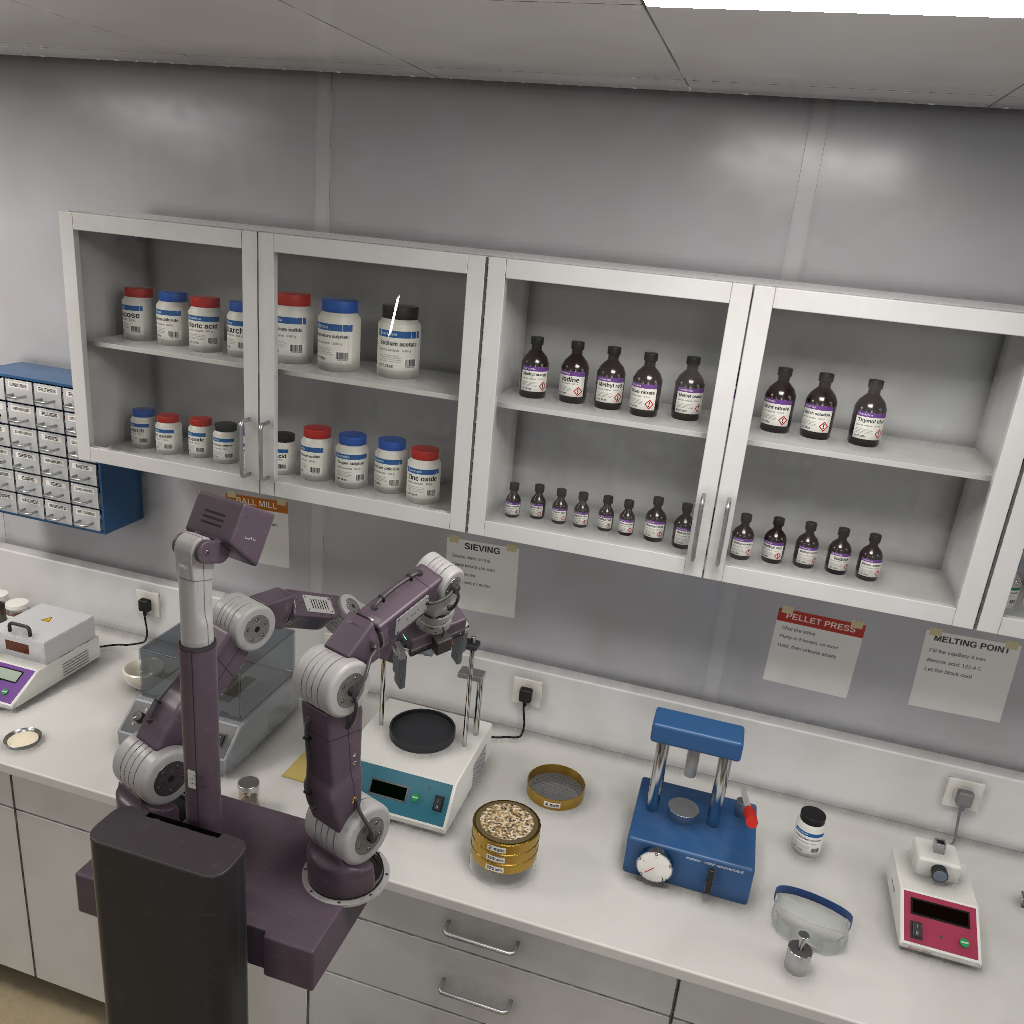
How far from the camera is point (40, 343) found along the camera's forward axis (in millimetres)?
2573

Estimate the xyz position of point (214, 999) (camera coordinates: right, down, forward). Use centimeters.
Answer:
(-44.0, 72.1, 125.2)

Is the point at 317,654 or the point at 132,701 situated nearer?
the point at 317,654

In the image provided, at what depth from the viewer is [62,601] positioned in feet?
9.154

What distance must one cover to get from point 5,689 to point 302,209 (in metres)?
1.525

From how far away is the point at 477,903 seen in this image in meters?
1.803

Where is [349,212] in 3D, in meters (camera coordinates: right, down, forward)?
(-0.418, -0.770, 2.176)

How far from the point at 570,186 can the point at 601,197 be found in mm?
79

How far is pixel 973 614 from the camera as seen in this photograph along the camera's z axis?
1.718 meters

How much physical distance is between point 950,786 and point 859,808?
0.228 m

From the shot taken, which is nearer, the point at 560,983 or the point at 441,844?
the point at 560,983

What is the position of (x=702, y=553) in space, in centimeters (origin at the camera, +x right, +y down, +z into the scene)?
(41.4, 9.0, 184.3)

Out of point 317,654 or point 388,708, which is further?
point 388,708

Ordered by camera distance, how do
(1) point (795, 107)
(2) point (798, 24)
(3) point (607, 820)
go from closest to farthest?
(2) point (798, 24) → (1) point (795, 107) → (3) point (607, 820)

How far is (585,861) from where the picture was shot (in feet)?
6.399

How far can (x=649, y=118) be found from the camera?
6.275ft

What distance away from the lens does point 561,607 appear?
7.654ft

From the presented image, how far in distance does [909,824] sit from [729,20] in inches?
75.66

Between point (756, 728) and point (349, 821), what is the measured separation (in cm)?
125.7

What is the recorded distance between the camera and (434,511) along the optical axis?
6.560ft

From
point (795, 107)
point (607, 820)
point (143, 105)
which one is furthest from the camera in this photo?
point (143, 105)

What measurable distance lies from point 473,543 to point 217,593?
2.857 ft

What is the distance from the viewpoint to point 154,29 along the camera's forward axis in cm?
173.3
